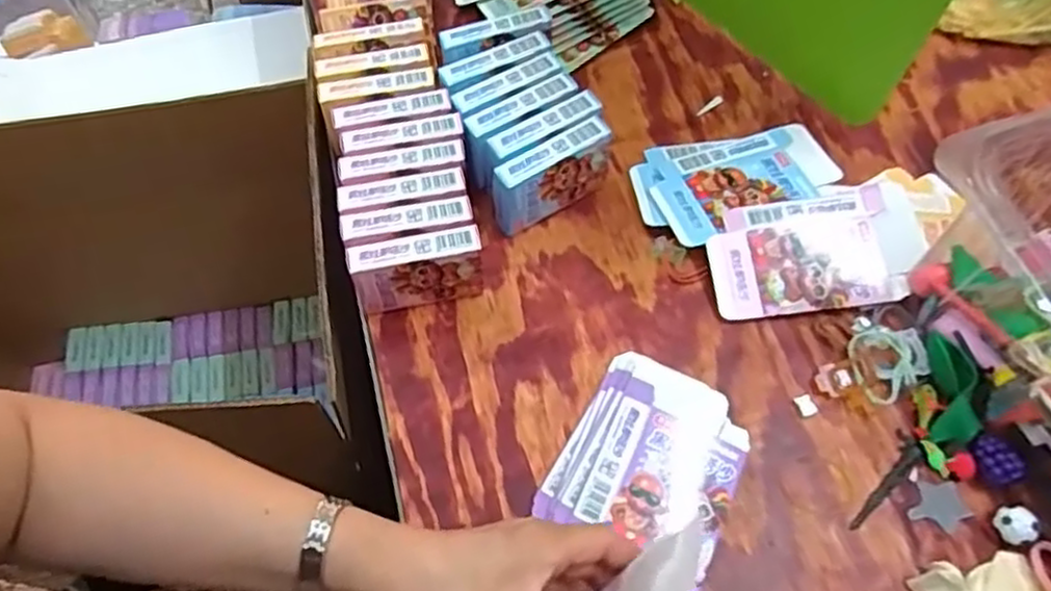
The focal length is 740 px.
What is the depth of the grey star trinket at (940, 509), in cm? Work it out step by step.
Opposite edges: (906, 514), (974, 514)
Actual size ≈ 4.3 cm
Size in pixels = 974 - 906 = 68 px
Distance = focal length × actual size / size in pixels = 740 × 4.3 / 68 = 46.8 cm
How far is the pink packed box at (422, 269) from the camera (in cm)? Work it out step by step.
Opposite edges: (350, 276), (481, 251)
Actual size ≈ 9.6 cm
Size in pixels = √((481 - 350)² + (276 - 251)²) = 133 px
Distance = focal length × actual size / size in pixels = 740 × 9.6 / 133 = 53.4 cm
